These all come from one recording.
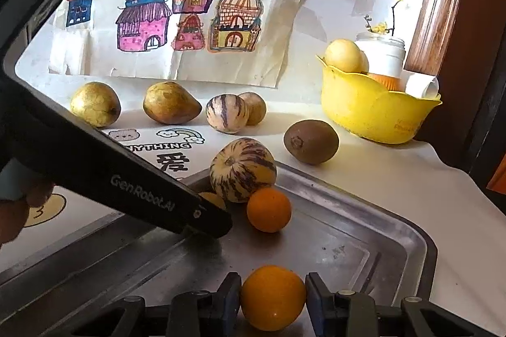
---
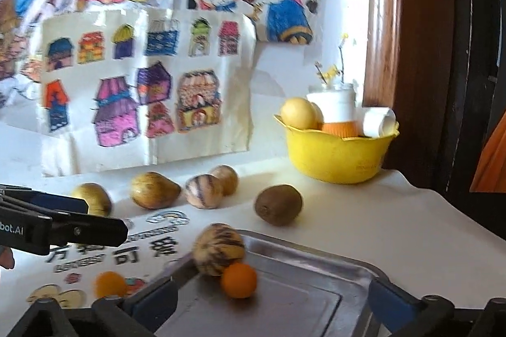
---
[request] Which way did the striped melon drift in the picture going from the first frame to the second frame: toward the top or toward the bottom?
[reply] Toward the bottom.
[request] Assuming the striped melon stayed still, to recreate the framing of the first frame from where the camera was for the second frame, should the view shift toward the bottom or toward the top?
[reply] Toward the bottom.
